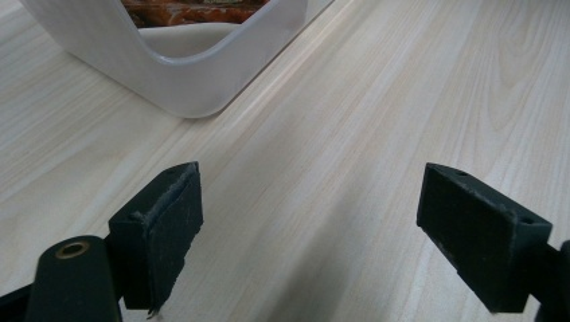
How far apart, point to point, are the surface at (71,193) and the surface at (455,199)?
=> 16.3 centimeters
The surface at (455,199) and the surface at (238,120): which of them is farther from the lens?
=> The surface at (238,120)
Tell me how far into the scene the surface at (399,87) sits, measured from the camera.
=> 19.1 centimeters
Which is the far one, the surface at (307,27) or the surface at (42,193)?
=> The surface at (307,27)
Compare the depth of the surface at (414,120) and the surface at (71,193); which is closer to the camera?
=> The surface at (71,193)
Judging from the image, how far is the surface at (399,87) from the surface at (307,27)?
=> 8.2 centimeters
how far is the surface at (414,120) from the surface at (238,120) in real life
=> 10.7 centimeters
